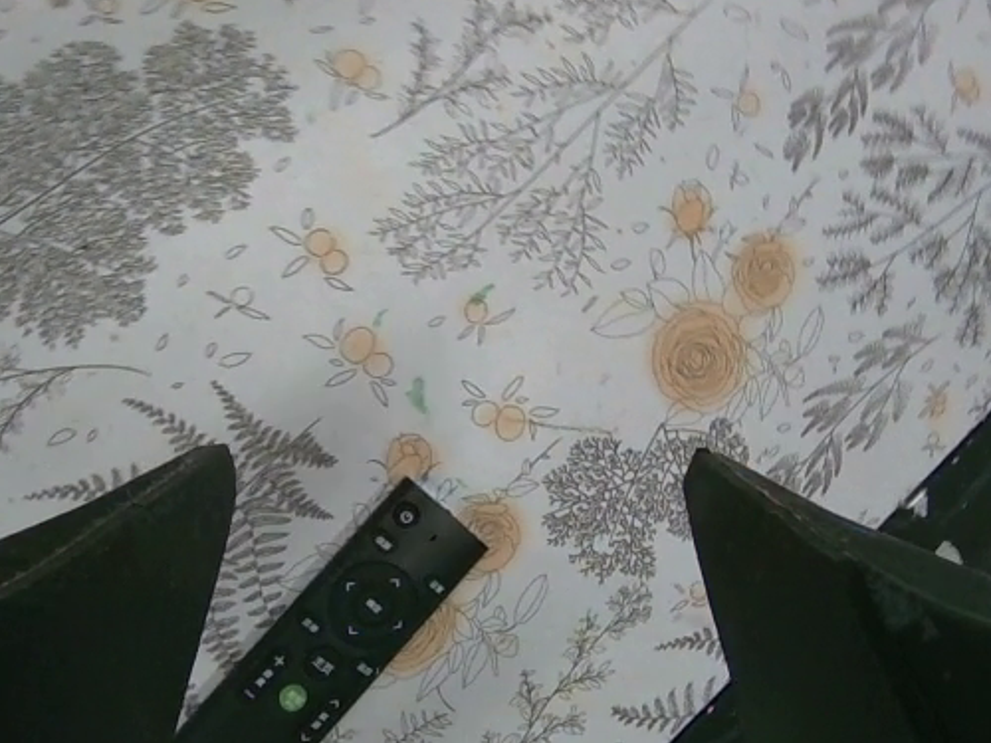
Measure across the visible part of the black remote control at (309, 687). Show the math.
Actual size ≈ 3.7 cm
Edge pixels: (258, 643), (342, 716)
Size in the image = √((342 - 258)² + (716 - 643)²) = 111 px
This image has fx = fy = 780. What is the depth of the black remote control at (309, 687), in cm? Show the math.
Depth = focal length · actual size / size in the image = 780 · 3.7 / 111 = 26.0 cm
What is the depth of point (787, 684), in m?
0.102
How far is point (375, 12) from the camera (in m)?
0.261
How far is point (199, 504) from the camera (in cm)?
13.1
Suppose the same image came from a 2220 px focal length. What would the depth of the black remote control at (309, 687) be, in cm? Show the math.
Depth = focal length · actual size / size in the image = 2220 · 3.7 / 111 = 74.0 cm
